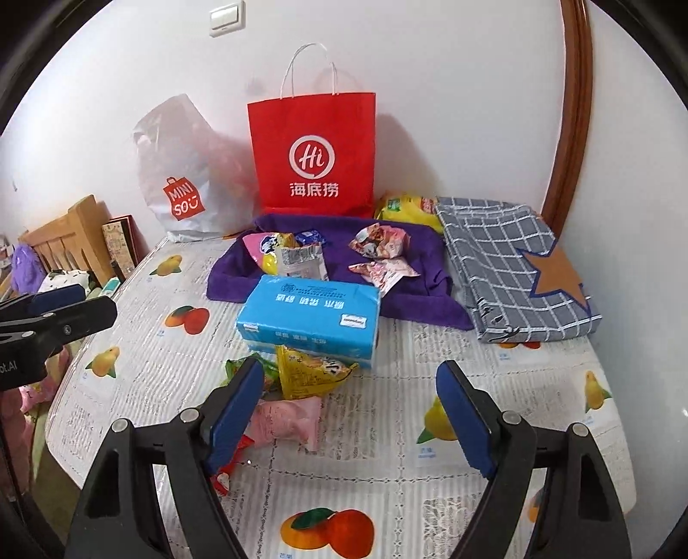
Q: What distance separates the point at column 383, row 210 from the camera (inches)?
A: 19.8
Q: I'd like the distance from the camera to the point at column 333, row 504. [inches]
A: 7.2
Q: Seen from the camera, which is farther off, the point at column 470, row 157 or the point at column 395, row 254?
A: point at column 470, row 157
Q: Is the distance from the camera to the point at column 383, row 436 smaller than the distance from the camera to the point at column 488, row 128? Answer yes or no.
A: yes
